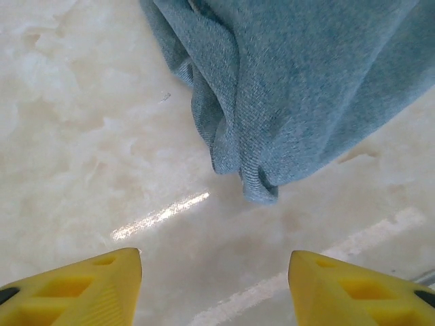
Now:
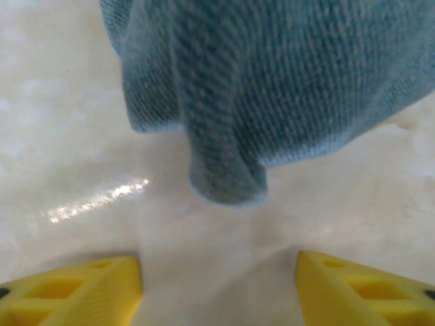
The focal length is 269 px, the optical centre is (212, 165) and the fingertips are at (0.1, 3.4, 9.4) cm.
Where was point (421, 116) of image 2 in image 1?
[383, 147]
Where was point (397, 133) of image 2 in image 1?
[368, 159]
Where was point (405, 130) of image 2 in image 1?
[373, 157]
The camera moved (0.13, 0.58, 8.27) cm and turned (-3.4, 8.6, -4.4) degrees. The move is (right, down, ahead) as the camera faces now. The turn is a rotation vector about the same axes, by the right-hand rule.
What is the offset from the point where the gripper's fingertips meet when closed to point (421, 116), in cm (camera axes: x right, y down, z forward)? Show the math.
Same point in image 1: (383, 147)
Lens distortion: small
Corrected for the turn = (383, 147) rotated by (3.4, -8.6, 4.4) degrees = (333, 144)
Parallax in x = 333 - 421 = -88 px
Pixels from centre = 333 - 212 = 121 px
Depth = (focal length × move right - pixels from centre × move ahead) / parallax = (269 × 0.13 - 121 × 8.27) / (-88) = (34.97 - 1000.67) / (-88) = -965.7 / (-88) = 11.0 cm
Right of the camera ≈ 8.7 cm
Down from the camera ≈ -2.0 cm
From the fingertips = (right, down, depth) - fingertips = (8.7, -2.0, 11.0) - (0.1, 3.4, 9.4) = (8.6, -5.4, 1.6) cm
Between the fingers? no
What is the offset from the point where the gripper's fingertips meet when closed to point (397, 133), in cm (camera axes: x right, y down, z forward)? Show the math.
Same point in image 1: (368, 159)
Lens distortion: small
Corrected for the turn = (368, 159) rotated by (3.4, -8.6, 4.4) degrees = (319, 154)
Parallax in x = 319 - 397 = -78 px
Pixels from centre = 319 - 212 = 107 px
Depth = (focal length × move right - pixels from centre × move ahead) / parallax = (269 × 0.13 - 107 × 8.27) / (-78) = (34.97 - 884.89) / (-78) = -849.92 / (-78) = 10.9 cm
Right of the camera = (x - centre x) × depth / focal length = (397 - 212) × 10.9 / 269 = 7.5 cm
Down from the camera = (y - centre y) × depth / focal length = (133 - 165) × 10.9 / 269 = -1.3 cm
From the fingertips = (right, down, depth) - fingertips = (7.5, -1.3, 10.9) - (0.1, 3.4, 9.4) = (7.4, -4.7, 1.5) cm
Between the fingers? no
